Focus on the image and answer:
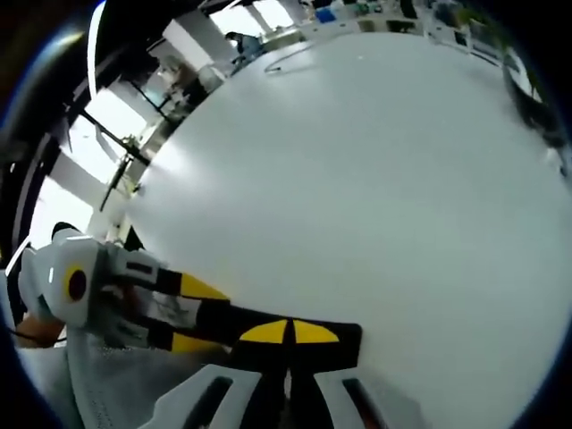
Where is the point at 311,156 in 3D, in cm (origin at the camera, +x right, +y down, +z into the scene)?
(2.6, -8.2, 19.7)

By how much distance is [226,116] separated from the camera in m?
0.387

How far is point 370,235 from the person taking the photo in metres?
0.135

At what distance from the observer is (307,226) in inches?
6.41

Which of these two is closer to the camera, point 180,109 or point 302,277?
point 302,277

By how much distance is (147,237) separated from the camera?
308mm

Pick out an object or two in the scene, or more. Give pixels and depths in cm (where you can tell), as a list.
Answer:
- thin cable (290, 54)
- white bench (374, 179): 15.3 cm

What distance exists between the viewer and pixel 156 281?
0.129 m

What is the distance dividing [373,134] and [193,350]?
278 millimetres

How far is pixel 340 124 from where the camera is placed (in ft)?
0.659

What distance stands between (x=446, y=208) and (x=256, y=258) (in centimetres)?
17.3

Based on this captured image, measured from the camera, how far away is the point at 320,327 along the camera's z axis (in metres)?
0.094

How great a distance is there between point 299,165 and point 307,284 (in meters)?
0.126

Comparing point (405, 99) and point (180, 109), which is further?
point (180, 109)

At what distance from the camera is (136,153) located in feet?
2.251

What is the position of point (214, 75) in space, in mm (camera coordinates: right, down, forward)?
(-1261, -2704, 2272)

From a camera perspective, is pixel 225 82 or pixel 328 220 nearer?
pixel 328 220

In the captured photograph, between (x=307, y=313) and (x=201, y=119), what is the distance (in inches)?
25.16
